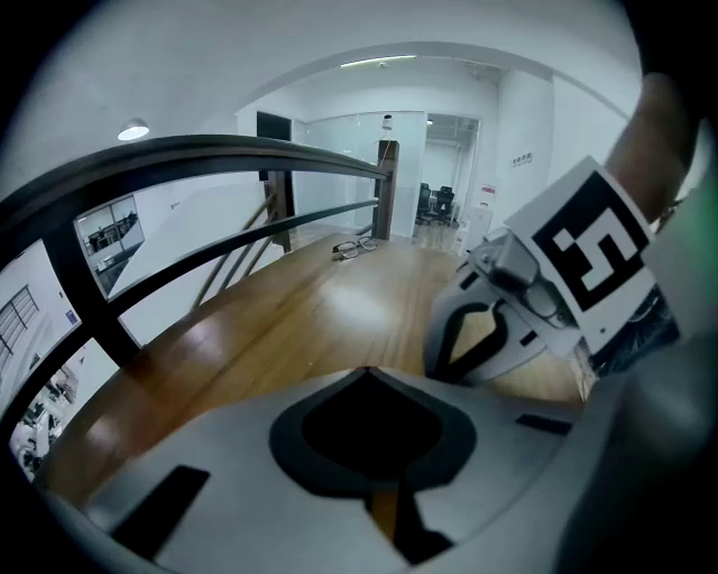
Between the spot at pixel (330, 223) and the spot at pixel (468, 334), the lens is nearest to the spot at pixel (468, 334).
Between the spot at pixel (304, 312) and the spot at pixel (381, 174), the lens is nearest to the spot at pixel (304, 312).
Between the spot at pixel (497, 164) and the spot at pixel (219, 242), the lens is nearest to the spot at pixel (219, 242).
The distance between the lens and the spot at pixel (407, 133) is 2318 mm.
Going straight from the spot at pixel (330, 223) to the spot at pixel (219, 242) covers 3622 mm.
